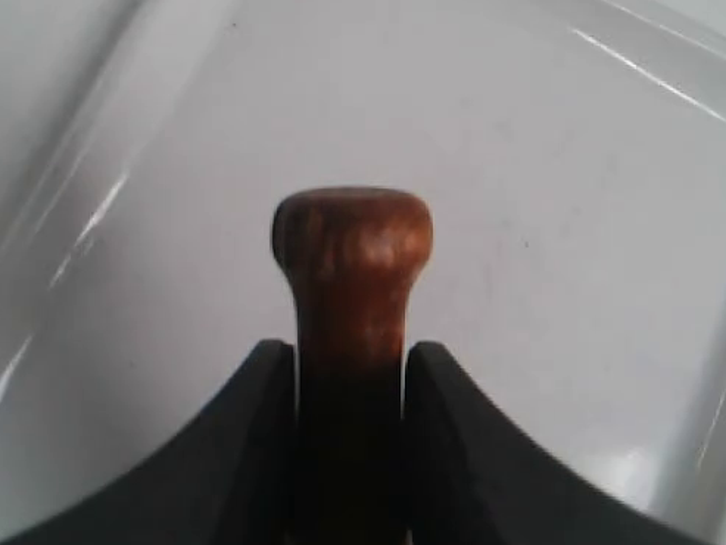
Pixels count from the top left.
### From the camera, how far is the pestle located at column 352, row 268?
The camera is 0.102m from the pestle located at column 352, row 268.

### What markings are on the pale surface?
Small dark specks

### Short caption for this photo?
Gripper holding a reddish-brown, knob-ended object

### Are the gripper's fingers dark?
Yes, the gripper's fingers look black.

### Depth estimate for pixel column 499, row 346, please.
Roughly 0.204m from the viewpoint.

### Estimate the distance that separates pixel column 580, row 146 and the pestle located at column 352, row 268.
My estimate is 0.133m.

### I'm checking: pixel column 94, row 516 further than 0.05m from the camera?
yep

